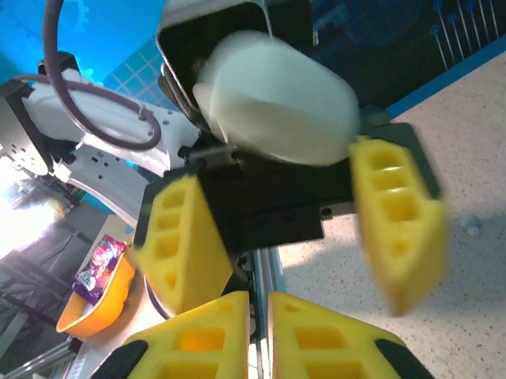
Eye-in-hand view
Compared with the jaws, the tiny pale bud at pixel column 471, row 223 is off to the right.
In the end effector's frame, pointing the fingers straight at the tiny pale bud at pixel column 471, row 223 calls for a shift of 26.1 cm right and 12.5 cm down.
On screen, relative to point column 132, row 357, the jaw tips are higher.
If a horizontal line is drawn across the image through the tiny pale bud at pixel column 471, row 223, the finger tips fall below it.
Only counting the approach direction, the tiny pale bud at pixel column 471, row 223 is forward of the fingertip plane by 25.0 cm.
